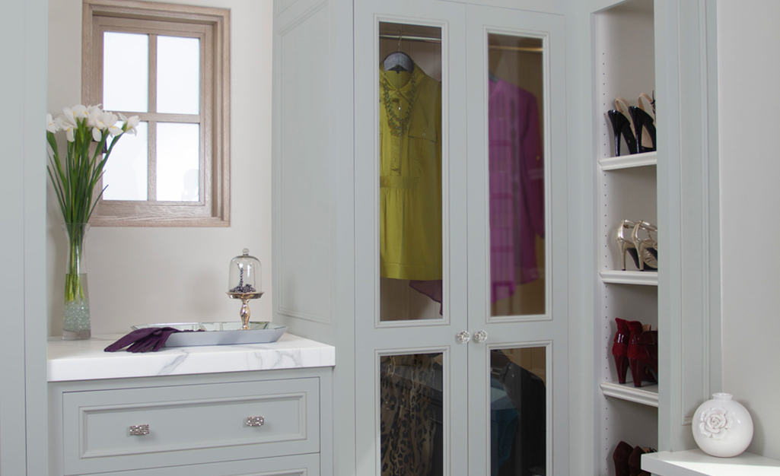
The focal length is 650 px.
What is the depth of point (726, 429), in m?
1.78
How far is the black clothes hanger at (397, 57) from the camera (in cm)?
202.7
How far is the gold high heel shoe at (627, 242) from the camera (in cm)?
209.6
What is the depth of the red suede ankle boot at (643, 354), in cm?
204.9
